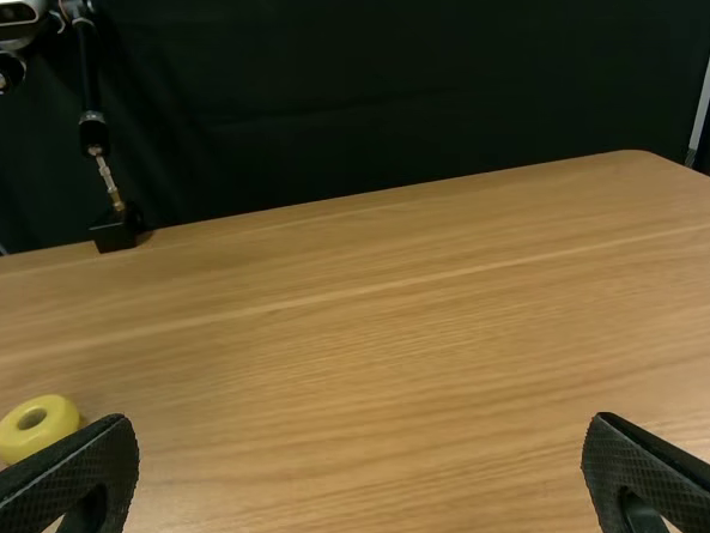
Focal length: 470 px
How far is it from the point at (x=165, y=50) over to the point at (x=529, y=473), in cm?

About 67.4 cm.

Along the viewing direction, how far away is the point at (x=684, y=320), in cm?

Depth: 33.6 cm.

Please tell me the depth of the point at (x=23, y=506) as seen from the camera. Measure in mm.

Approximately 66 mm.

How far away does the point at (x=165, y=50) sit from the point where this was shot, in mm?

644 mm or so.

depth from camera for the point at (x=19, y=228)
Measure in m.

0.699 m, roughly.

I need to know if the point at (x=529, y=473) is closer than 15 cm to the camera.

No.

